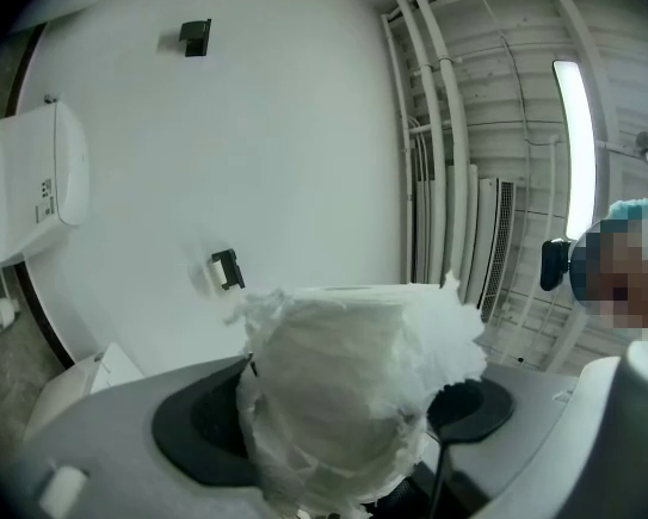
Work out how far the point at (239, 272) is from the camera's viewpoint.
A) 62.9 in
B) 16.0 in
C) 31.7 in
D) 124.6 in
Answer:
C
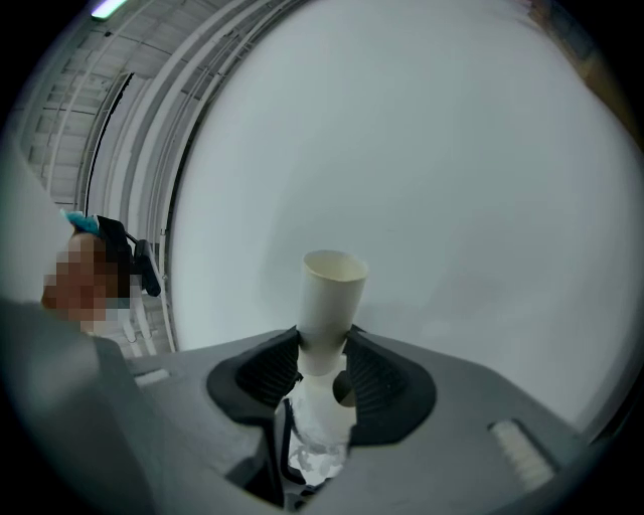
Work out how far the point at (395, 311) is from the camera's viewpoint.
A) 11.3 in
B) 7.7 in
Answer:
B
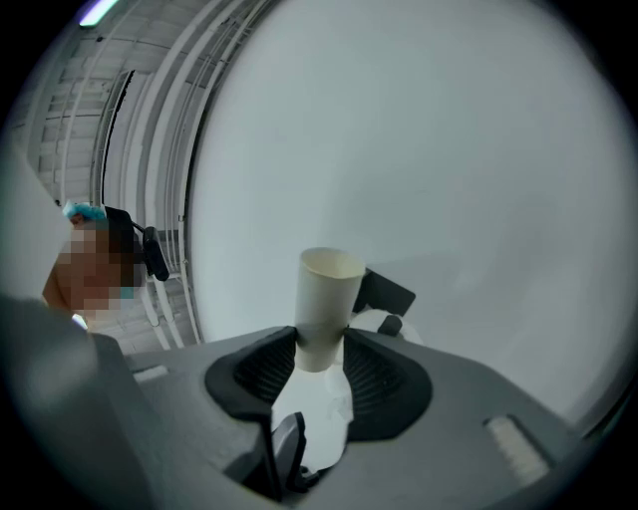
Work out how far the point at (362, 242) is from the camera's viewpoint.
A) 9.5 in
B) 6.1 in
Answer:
A
